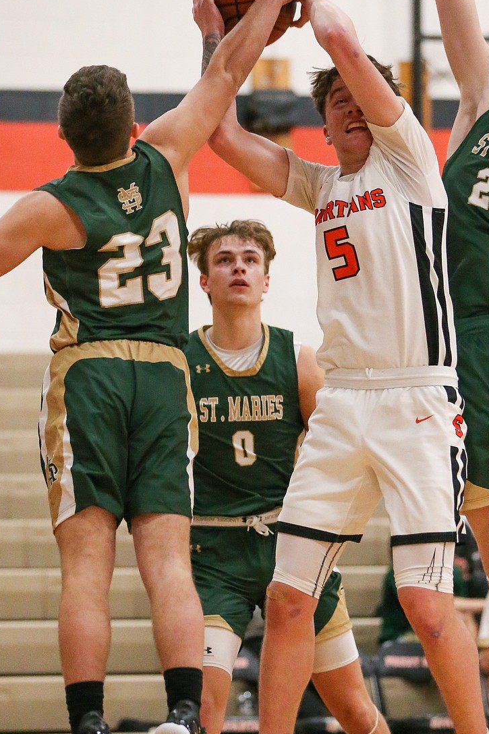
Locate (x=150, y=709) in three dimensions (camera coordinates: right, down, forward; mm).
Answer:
(-538, 1962, 15800)

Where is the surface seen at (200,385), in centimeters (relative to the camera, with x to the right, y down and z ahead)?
(-16, 7, 1029)

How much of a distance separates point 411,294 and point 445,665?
1130 millimetres

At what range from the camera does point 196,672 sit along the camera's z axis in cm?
786

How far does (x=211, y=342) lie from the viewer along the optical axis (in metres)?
10.6

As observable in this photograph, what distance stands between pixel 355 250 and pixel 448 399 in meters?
0.56

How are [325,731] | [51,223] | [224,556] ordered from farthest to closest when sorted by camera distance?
[325,731]
[224,556]
[51,223]

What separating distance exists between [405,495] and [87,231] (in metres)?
1.21

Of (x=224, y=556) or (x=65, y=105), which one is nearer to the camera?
(x=65, y=105)

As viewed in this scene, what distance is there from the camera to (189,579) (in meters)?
8.00

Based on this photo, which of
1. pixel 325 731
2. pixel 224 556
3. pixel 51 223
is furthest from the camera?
pixel 325 731

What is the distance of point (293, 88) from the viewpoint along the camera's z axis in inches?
948

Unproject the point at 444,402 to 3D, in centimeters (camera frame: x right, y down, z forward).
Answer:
(60, 11, 828)

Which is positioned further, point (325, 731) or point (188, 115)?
point (325, 731)

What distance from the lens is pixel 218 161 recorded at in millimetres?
24273

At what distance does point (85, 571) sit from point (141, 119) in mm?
16444

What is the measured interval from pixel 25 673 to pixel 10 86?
851cm

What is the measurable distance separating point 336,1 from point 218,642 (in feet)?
50.3

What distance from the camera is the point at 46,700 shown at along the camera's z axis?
15.8 metres

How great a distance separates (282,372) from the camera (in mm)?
10335

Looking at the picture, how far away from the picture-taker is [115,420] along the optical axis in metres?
8.00

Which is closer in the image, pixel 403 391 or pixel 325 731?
pixel 403 391

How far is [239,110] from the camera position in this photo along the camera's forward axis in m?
23.9
